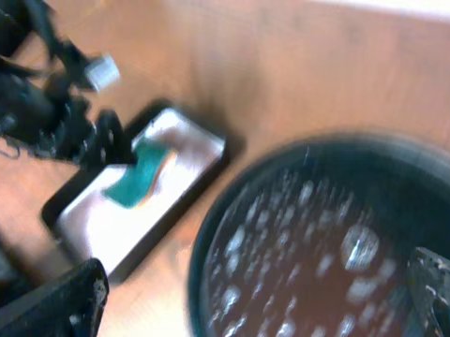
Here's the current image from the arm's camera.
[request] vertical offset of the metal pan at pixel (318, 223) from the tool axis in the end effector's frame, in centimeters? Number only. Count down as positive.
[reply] 14.4
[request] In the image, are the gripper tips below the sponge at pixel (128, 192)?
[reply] yes
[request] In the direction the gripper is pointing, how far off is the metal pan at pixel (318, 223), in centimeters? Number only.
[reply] 23.6
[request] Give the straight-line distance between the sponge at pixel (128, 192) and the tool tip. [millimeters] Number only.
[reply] 395
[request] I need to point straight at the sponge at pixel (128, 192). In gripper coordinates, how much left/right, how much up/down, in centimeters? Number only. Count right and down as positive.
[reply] -17.8, 14.9
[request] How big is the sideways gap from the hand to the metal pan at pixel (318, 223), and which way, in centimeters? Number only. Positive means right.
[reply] 8.4
